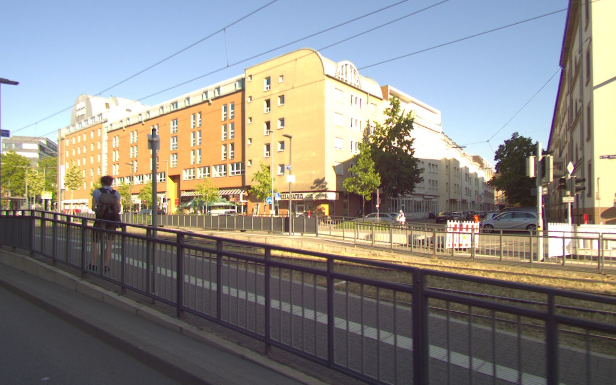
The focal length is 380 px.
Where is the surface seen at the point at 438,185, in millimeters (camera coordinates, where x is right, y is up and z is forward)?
(23331, 1258, 69585)

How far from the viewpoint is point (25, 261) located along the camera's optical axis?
7.57 metres

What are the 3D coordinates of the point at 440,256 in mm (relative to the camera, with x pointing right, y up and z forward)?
(4046, -1921, 11846)

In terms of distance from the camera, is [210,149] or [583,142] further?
[210,149]

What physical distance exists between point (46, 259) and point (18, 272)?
34.7 inches

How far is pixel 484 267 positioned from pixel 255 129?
41211 mm

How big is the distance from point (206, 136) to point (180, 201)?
13277 millimetres

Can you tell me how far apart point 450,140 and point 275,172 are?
48.7 meters

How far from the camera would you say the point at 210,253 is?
1319 cm

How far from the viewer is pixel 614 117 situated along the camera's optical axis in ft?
65.3

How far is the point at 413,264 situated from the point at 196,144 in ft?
171

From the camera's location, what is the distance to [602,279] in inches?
339

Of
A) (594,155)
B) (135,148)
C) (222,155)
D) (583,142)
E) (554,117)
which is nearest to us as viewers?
(594,155)

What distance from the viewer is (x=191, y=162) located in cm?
5909

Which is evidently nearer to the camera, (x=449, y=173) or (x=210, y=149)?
(x=210, y=149)

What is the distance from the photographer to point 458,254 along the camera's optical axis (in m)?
13.1

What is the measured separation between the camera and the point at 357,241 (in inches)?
615

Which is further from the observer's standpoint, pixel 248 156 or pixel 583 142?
pixel 248 156

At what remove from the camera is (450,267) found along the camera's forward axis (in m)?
10.2

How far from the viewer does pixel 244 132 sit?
5000cm

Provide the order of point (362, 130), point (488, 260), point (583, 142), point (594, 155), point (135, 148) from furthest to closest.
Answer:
point (135, 148), point (362, 130), point (583, 142), point (594, 155), point (488, 260)

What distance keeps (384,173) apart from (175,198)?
3741 centimetres

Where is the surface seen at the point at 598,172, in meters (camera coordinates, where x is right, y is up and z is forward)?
(14.87, 1.01, 20.21)
